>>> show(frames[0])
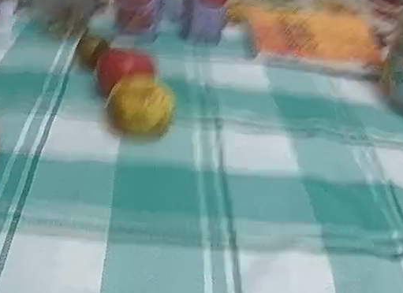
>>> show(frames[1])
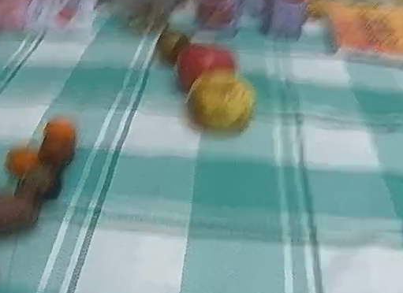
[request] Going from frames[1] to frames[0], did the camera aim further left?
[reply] no
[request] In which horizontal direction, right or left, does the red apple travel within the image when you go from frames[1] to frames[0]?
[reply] left
